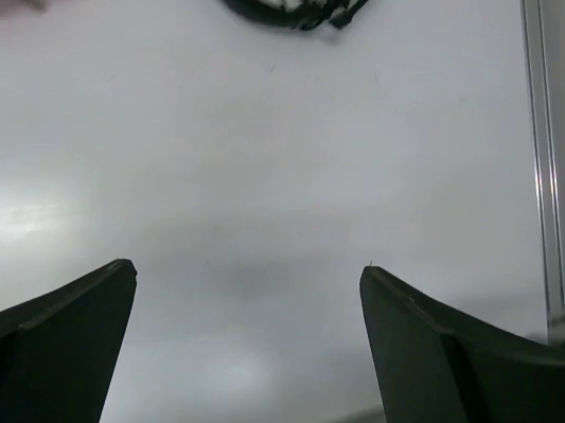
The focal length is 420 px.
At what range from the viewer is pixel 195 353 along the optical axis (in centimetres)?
34.9

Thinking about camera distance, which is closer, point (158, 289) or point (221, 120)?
point (158, 289)

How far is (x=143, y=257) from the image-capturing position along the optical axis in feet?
1.105

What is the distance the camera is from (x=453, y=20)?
501 mm

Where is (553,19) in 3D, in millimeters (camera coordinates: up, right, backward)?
(268, 379, -606)

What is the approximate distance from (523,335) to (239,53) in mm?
468

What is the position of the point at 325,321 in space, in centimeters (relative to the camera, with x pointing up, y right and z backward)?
(-10.7, 4.2, -40.4)

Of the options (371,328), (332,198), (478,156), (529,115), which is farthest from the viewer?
(529,115)

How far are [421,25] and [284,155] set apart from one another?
0.767 feet

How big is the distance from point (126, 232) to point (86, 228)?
31 mm

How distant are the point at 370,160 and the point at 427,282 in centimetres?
14.8

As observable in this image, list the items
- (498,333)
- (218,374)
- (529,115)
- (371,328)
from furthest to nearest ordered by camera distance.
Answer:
(529,115) → (218,374) → (371,328) → (498,333)

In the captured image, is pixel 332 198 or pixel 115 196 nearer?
pixel 115 196

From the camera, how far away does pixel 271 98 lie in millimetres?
396

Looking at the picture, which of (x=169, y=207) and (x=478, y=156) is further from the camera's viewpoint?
(x=478, y=156)

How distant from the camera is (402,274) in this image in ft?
1.461

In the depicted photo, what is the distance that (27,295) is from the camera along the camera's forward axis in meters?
0.299

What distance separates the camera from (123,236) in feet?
1.087

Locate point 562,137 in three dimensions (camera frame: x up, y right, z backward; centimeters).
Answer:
(10.3, 38.8, -59.5)

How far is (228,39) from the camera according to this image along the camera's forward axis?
15.01 inches

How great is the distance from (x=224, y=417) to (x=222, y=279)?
0.121 meters

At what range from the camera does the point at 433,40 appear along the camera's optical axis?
0.485 meters

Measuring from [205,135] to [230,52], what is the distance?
0.082 m
